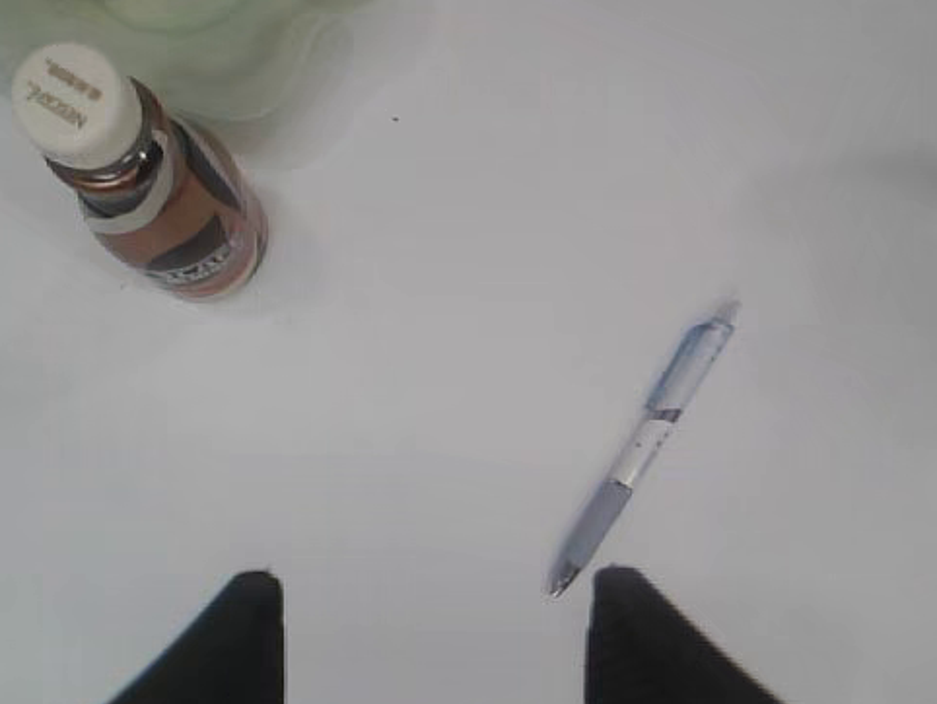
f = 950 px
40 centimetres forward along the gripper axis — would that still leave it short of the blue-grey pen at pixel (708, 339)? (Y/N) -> N
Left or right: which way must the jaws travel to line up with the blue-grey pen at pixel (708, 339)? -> right
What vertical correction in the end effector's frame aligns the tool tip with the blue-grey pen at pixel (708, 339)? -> 5.6 centimetres down
